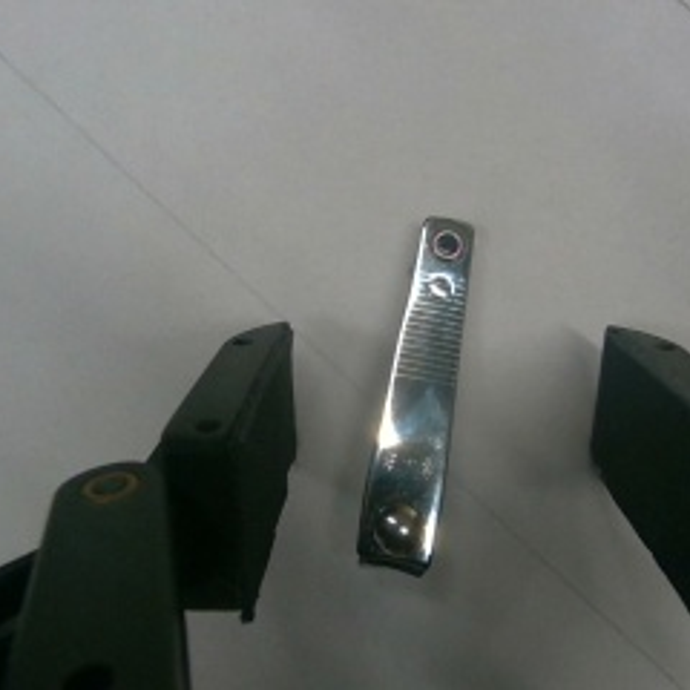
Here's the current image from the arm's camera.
Q: Quick check: width of the thin shiny metal strip, in centimeters?
A: 1.0 cm.
Q: Sanity check: how long is the thin shiny metal strip really?
Options: 0.9 cm | 5.6 cm | 1.6 cm | 3.0 cm
A: 5.6 cm
Q: What's the depth to the thin shiny metal strip?
Options: 3.5 cm | 5.8 cm | 9.6 cm | 16.0 cm
A: 9.6 cm
